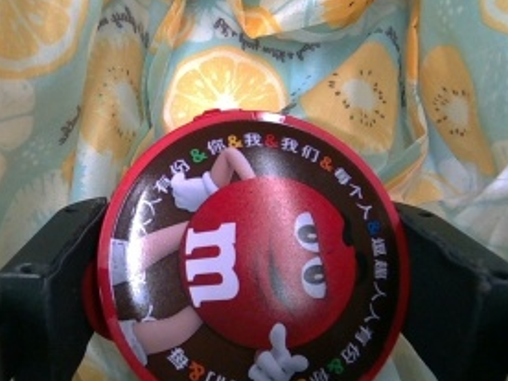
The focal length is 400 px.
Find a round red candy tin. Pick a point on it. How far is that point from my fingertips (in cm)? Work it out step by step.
Where the fingertips would meet: pixel (233, 216), depth ≈ 11.2 cm
Round red candy tin: pixel (253, 269), depth ≈ 7.2 cm
Ahead = object depth − fingertip depth = 7.2 − 11.2 = -4.0 cm
Right of the fingertips ≈ 0.0 cm
Down from the fingertips ≈ 0.7 cm
Distance = √(ahead² + right² + down²) = √((-4.0)² + 0.0² + 0.7²) = 4.1 cm
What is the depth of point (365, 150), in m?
0.151
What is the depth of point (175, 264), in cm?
7.2
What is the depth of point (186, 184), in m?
0.074
